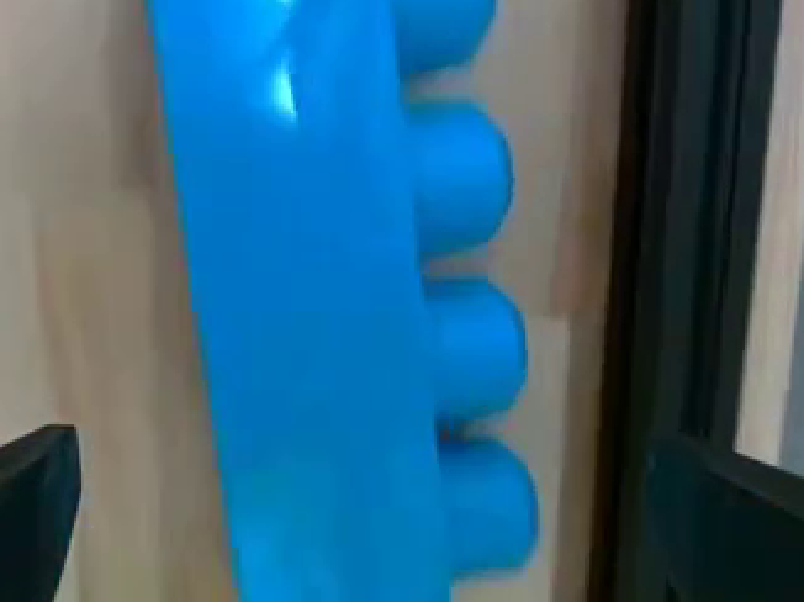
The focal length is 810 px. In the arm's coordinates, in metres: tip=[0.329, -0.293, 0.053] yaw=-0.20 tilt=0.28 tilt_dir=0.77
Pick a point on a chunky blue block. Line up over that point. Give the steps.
Chunky blue block: at (353, 358)
Spot straight below the gripper: (324, 405)
Offset right in the picture ≈ 0.006 m
Offset up in the picture ≈ 0.007 m
Picture right, in the arm's axes = (cos(yaw), sin(yaw)) = (cos(-0.20), sin(-0.20)) = (0.980, -0.199)
Picture up, in the arm's axes = (-sin(yaw), cos(yaw)) = (0.199, 0.980)
Move = offset right × picture right + offset up × picture up = 0.006 × (0.980, -0.199) + 0.007 × (0.199, 0.980) = (0.007, 0.006) m
New position = tip + move = (0.329, -0.293) + (0.007, 0.006) = (0.336, -0.287) m
Distance to move = √(0.007² + 0.006²) = 0.009 m
Already lined up (within 0.02 m)? 0.009 < 0.02, so yes
